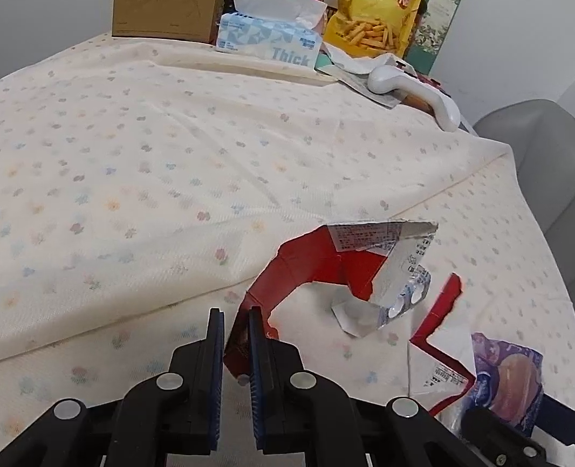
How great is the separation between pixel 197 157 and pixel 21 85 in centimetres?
23.6

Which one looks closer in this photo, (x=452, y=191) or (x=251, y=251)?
(x=251, y=251)

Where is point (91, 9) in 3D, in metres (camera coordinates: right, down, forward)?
(-0.574, -0.710, 0.724)

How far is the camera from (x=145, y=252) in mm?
141

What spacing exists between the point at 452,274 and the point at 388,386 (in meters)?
0.11

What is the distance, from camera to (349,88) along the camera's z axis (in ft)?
1.40

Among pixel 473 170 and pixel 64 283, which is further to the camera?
pixel 473 170

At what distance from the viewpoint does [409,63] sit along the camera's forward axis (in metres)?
0.76

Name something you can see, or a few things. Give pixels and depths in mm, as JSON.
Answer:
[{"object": "tablecloth", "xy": [70, 186], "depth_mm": 173}, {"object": "torn red carton", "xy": [314, 266], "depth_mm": 127}]

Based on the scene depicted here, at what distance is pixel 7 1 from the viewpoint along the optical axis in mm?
636

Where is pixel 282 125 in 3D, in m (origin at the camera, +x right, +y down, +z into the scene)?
(-0.002, -0.092, 0.275)

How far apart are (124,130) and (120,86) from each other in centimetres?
8.7

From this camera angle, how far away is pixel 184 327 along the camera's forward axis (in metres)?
0.14

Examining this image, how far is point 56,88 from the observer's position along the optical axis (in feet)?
0.82

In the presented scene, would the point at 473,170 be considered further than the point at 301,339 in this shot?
Yes

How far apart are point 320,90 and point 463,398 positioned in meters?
0.36

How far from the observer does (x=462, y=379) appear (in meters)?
0.14

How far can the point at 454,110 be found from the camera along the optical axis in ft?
1.44
